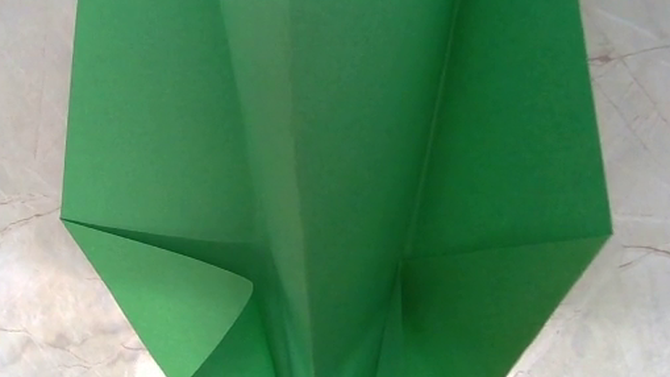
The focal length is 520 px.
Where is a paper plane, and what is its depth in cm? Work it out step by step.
Location: (336, 165)
Edges: (62, 217), (610, 217)
Apparent size = 610 - 62 = 548 px
Physical size ≈ 14.0 cm
Distance from the camera = focal length · physical size / apparent size = 520 · 14.0 / 548 = 13.3 cm
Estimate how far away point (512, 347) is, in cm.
12.4
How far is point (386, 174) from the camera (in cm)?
12.4
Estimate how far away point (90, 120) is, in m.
0.138
